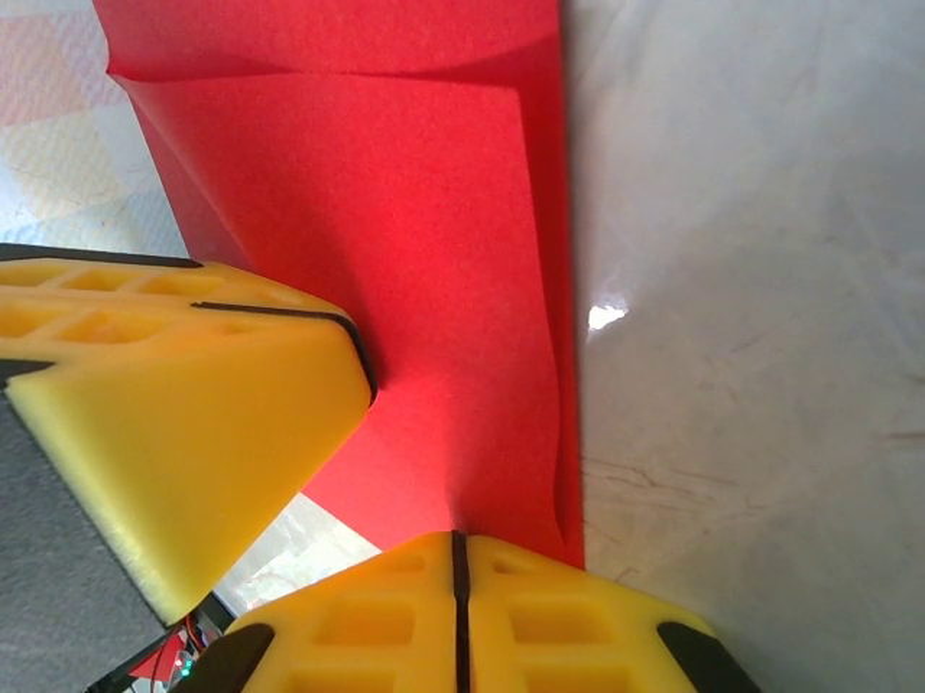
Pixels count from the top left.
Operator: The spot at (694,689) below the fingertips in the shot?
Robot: Yes.
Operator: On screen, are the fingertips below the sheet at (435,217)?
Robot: Yes.
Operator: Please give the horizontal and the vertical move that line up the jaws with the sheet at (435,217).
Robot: It needs 4mm to the left and 58mm up.
